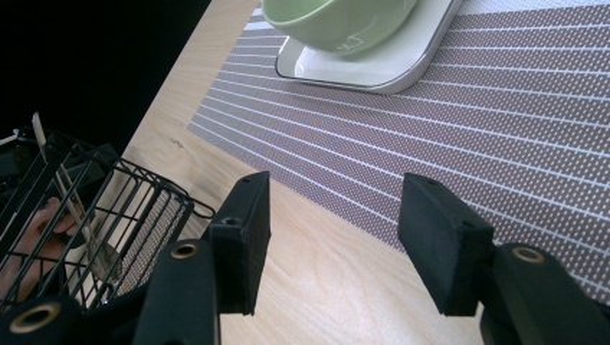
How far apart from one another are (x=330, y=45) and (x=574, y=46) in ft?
0.436

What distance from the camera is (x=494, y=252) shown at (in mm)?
69

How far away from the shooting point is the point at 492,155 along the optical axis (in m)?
0.156

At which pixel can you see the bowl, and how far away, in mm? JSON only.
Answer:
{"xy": [338, 22], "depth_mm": 191}

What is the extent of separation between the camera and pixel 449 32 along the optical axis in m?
0.202

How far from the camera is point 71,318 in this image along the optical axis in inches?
2.08

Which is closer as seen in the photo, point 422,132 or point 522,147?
point 522,147

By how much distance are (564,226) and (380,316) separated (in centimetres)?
9.2

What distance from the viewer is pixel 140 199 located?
416mm

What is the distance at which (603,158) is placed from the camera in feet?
0.422

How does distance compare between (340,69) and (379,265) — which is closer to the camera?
(379,265)

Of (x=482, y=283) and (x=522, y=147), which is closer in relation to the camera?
(x=482, y=283)

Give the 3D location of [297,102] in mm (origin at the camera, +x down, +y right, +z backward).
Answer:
(-62, -7, -277)

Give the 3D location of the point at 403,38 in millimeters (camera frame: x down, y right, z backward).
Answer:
(-95, 70, -221)

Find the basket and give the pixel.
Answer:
(92, 209)

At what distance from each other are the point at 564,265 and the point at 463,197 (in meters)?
0.047

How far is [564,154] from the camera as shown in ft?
0.451

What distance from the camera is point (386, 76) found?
21.8 cm

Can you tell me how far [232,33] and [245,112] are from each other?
175 mm
